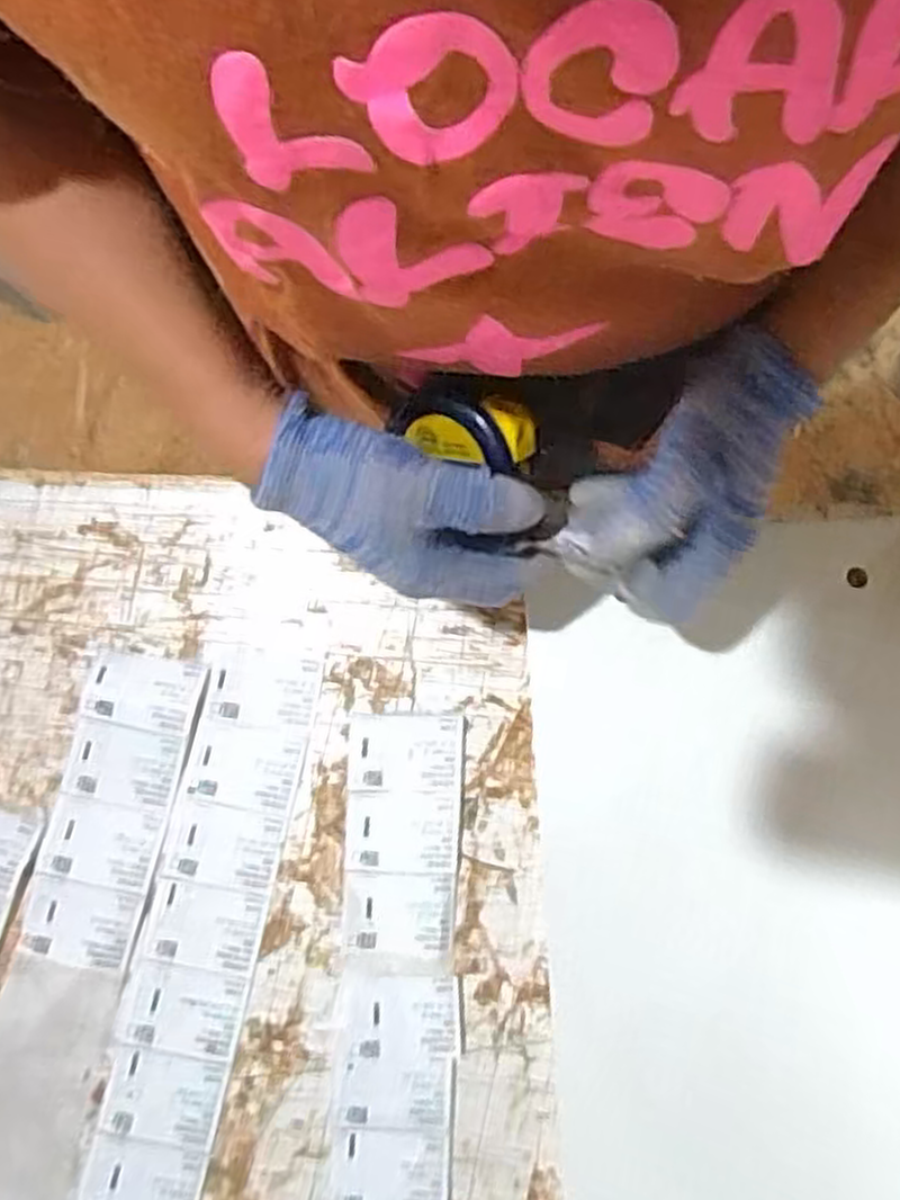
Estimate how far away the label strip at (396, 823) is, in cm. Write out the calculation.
Endpoints: (407, 714), (397, 963)
Actual size ~ 13.0 cm
Apparent size = sqrt((407 - 397)**2 + (963 - 714)**2) = 249 px
Focal length ~ 870 px
Distance = focal length * actual size / apparent size = 870 * 13.0 / 249 = 45.4 cm
